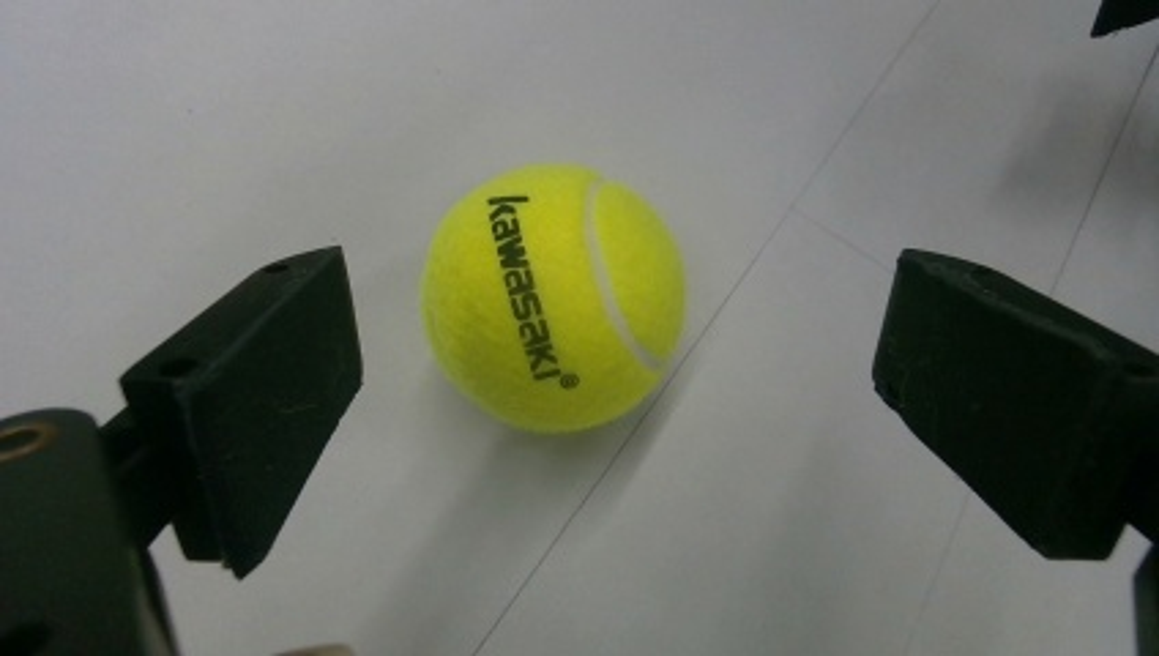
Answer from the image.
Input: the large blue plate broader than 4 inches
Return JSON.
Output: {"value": null}
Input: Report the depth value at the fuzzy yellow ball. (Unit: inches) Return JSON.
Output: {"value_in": 4.9}
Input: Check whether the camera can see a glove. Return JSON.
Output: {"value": false}
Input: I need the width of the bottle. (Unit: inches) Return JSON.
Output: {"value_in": null}
